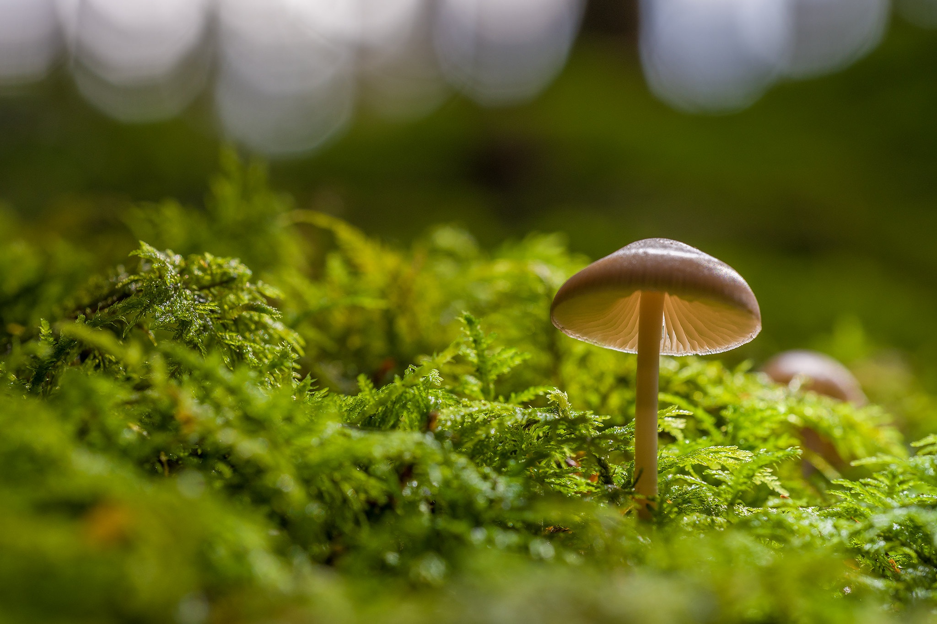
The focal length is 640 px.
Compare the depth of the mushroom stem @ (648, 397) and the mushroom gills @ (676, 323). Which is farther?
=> The mushroom gills
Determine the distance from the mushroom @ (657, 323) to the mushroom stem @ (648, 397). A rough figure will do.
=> 1 cm
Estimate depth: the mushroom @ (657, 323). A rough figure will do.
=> 8 cm
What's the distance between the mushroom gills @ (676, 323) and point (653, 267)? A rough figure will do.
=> 3 cm
